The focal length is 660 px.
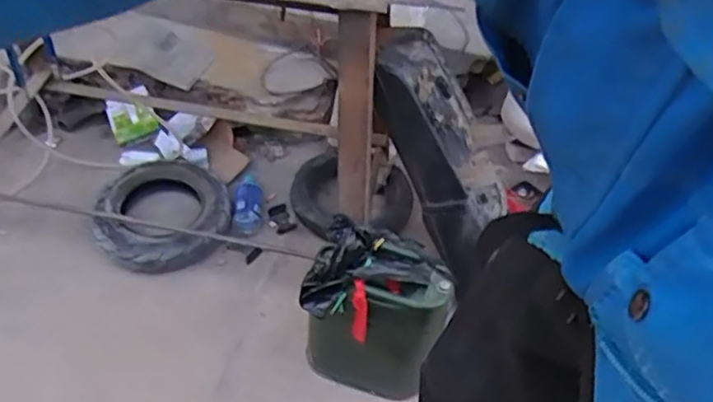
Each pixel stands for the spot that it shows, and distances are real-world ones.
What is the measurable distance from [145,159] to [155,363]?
743mm

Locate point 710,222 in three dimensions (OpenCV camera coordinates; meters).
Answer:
(0.136, 0.008, 0.253)

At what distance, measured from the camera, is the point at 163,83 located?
2224mm

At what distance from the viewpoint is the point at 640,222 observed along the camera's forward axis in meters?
0.292

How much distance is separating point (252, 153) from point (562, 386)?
1.432 meters

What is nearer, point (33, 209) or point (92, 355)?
point (92, 355)

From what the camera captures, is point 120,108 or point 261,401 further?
point 120,108

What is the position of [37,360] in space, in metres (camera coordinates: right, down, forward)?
(-0.735, 0.367, 1.520)

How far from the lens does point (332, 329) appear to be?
146.1 cm

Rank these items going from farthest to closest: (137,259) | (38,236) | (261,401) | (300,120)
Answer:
1. (300,120)
2. (38,236)
3. (137,259)
4. (261,401)

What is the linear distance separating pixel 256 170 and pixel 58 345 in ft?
2.501

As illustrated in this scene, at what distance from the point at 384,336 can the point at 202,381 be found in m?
0.438

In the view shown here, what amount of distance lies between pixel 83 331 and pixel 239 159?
0.726 metres

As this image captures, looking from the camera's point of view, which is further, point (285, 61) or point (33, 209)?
point (285, 61)

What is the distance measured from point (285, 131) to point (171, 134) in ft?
1.176

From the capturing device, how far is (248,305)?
65.64 inches

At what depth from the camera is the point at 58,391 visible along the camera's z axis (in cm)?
147.0

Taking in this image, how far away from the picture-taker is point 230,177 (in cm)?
203.9

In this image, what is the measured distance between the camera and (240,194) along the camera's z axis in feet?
6.171

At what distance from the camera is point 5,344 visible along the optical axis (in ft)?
5.054

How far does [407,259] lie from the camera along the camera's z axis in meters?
1.295

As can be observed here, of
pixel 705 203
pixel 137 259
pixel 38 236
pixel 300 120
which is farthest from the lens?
pixel 300 120

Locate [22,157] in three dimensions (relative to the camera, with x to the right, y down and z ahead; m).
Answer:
(-1.038, -0.134, 2.051)
